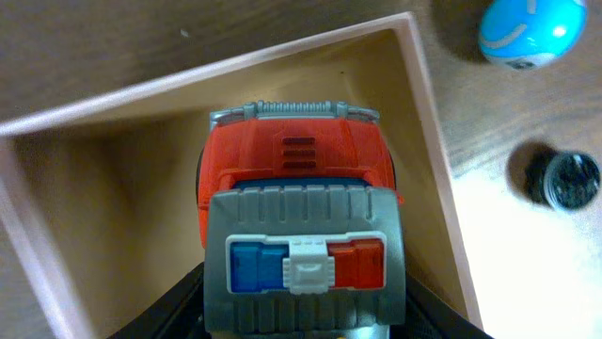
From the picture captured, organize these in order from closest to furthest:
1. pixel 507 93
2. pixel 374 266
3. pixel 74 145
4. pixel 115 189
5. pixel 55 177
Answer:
pixel 374 266, pixel 55 177, pixel 74 145, pixel 115 189, pixel 507 93

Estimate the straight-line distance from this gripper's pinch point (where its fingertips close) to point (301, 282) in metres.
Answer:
0.030

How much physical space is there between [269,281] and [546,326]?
13.71 inches

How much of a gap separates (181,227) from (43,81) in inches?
5.44

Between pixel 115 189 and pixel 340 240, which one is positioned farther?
pixel 115 189

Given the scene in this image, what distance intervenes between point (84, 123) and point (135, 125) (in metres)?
0.064

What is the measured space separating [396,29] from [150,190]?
0.636 ft

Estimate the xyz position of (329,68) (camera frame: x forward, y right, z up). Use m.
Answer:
(0.229, 0.021, 0.077)

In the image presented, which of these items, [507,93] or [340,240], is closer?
[340,240]

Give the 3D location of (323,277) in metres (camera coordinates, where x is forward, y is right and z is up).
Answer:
(0.067, 0.005, -0.023)

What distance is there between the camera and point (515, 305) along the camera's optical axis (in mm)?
281

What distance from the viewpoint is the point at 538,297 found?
28.3cm

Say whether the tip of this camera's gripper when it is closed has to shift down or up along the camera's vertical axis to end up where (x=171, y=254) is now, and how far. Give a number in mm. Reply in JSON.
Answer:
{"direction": "down", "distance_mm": 30}

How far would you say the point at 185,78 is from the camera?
0.430 ft

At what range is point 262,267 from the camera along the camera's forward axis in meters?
0.067

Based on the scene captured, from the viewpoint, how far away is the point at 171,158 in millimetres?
224

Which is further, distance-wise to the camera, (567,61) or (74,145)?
(567,61)

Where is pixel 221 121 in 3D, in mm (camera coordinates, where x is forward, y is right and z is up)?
(85, -22, 13)

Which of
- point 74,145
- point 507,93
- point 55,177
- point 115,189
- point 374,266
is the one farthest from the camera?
point 507,93

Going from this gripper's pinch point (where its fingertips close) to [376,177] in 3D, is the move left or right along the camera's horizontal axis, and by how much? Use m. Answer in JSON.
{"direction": "right", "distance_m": 0.020}

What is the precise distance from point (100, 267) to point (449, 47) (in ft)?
0.943

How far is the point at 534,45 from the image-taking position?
0.207 m

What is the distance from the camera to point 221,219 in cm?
7.0

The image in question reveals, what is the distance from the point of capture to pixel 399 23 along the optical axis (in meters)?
0.138

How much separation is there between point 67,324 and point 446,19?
311 mm

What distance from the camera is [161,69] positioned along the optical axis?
22.0 cm

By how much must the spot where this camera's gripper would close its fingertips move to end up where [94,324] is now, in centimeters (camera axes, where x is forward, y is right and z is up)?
(4.4, -9.5, -3.7)
